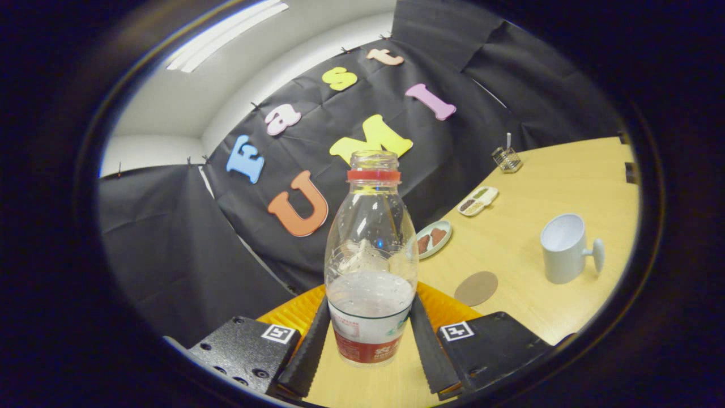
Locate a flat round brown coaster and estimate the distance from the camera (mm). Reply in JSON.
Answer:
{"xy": [476, 288], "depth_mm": 298}

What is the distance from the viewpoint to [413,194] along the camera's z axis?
85.1cm

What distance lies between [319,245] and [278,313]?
0.855 m

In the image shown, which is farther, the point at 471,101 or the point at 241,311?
the point at 471,101

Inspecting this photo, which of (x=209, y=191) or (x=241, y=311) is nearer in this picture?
(x=241, y=311)

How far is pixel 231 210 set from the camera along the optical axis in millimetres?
921

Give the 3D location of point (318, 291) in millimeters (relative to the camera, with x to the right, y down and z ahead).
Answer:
(-36, 66, 118)

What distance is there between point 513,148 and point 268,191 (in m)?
1.468

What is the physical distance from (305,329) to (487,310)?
308mm

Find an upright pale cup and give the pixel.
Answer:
(564, 247)

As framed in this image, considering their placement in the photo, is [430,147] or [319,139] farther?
[319,139]

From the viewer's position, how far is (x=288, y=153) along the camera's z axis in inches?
36.48

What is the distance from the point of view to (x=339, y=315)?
0.306 ft

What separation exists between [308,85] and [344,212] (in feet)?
4.228

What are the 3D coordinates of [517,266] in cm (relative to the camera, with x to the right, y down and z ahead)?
(29.1, 12.2, 25.6)

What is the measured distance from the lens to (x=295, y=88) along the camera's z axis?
2.960ft

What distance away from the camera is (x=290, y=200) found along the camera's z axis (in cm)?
92.1

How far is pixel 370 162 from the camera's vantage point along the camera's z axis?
0.092m

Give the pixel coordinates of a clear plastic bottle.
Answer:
(371, 258)

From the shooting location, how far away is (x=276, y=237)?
3.022ft
